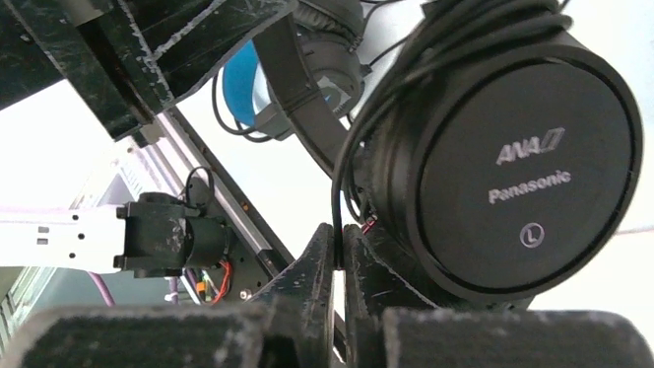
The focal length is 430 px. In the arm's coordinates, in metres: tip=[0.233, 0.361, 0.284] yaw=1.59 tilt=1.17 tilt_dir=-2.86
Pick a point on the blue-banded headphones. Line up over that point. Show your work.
Blue-banded headphones: pixel (329, 11)
Where the gripper would land: (500, 258)
Offset right in the image ≈ -0.123 m
Offset up in the image ≈ 0.238 m
Image right, in the arm's axes = (cos(yaw), sin(yaw)) = (cos(1.59), sin(1.59)) = (-0.019, 1.000)
Image up, in the arm's axes = (-sin(yaw), cos(yaw)) = (-1.000, -0.019)
Move = offset right × image right + offset up × image up = -0.123 × (-0.019, 1.000) + 0.238 × (-1.000, -0.019) = (-0.236, -0.128) m
Goal = tip + move = (0.233, 0.361) + (-0.236, -0.128) = (-0.003, 0.233) m
Distance to move = √((-0.236)² + (-0.128)²) = 0.268 m
Lined up before the move (within 0.02 m)? 0.268 ≥ 0.02, so no
